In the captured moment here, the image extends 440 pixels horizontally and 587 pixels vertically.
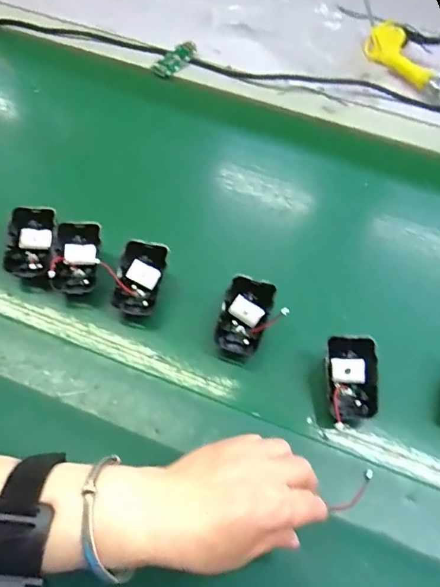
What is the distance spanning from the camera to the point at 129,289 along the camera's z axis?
442mm

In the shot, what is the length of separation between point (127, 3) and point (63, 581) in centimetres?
86.9

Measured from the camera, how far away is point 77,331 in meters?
0.43

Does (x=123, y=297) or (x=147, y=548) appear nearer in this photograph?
(x=147, y=548)

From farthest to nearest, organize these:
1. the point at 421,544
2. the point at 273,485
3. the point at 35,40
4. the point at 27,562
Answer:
1. the point at 35,40
2. the point at 421,544
3. the point at 273,485
4. the point at 27,562

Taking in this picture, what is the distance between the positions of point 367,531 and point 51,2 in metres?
0.92

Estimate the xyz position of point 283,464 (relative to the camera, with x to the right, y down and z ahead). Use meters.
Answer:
(0.040, 0.109, 0.288)

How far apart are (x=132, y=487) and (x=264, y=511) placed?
0.08m

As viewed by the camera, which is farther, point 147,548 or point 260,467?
point 260,467

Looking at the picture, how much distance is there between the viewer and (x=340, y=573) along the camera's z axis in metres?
0.33

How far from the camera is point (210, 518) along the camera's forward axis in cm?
24.8

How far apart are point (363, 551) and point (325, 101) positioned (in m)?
0.53

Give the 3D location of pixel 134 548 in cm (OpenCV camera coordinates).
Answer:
(-4.5, 13.3, 23.7)

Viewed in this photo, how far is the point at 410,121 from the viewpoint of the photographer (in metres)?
0.60

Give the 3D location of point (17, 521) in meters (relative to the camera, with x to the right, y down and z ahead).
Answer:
(-0.103, 0.116, 0.234)

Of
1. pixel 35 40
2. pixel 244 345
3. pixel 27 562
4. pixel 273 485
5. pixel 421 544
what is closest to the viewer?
pixel 27 562

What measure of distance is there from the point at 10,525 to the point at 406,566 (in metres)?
0.28

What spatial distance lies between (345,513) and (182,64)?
0.59 meters

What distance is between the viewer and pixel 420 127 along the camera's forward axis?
59.3 centimetres

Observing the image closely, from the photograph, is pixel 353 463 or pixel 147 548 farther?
pixel 353 463

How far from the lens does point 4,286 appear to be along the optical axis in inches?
18.15

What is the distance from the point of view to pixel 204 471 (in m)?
0.27

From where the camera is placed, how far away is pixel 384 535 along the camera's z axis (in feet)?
1.11
